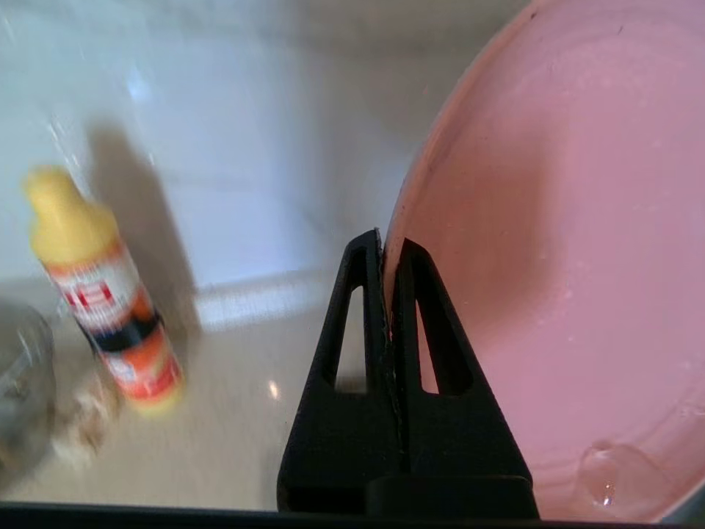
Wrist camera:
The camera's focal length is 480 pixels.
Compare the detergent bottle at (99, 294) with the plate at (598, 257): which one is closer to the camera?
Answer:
The plate
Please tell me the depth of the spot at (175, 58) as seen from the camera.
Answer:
352 mm
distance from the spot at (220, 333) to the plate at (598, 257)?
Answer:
402 mm
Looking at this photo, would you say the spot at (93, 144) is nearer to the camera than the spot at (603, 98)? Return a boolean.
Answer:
False
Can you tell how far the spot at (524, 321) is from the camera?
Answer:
181 mm
